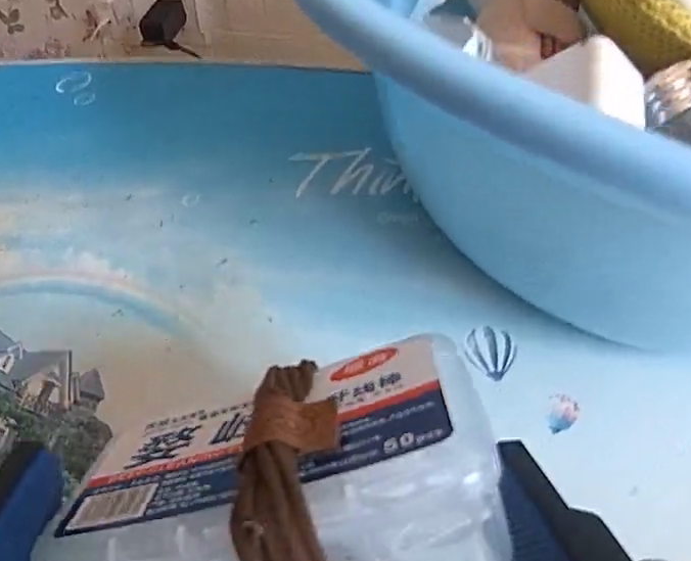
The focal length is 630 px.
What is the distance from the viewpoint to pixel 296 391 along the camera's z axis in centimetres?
11.5

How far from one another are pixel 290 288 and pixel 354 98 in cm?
11.2

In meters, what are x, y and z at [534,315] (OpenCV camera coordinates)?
(0.060, 0.011, 0.192)

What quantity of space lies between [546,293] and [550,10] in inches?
4.24

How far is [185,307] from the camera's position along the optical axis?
0.649 ft

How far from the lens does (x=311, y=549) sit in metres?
0.09

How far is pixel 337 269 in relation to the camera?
0.21 metres

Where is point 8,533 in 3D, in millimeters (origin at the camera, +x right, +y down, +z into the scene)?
(-52, 40, 83)

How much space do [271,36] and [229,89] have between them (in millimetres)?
584

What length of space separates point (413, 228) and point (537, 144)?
0.12m

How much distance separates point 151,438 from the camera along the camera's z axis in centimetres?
12.2

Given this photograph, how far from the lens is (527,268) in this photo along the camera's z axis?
0.551 feet

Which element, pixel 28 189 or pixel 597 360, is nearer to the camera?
pixel 597 360

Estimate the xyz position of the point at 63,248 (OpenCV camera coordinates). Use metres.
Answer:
(-0.105, -0.012, 0.217)

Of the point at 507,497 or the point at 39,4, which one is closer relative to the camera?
the point at 507,497

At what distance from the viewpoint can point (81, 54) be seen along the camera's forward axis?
3.038 feet

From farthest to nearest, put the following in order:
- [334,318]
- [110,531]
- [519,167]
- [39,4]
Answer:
1. [39,4]
2. [334,318]
3. [519,167]
4. [110,531]

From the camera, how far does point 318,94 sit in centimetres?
27.7

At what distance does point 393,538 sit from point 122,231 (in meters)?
0.17

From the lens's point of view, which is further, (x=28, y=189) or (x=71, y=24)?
(x=71, y=24)

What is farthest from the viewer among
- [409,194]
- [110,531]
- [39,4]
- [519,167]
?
[39,4]

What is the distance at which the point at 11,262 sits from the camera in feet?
0.70

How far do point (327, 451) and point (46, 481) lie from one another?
0.05m
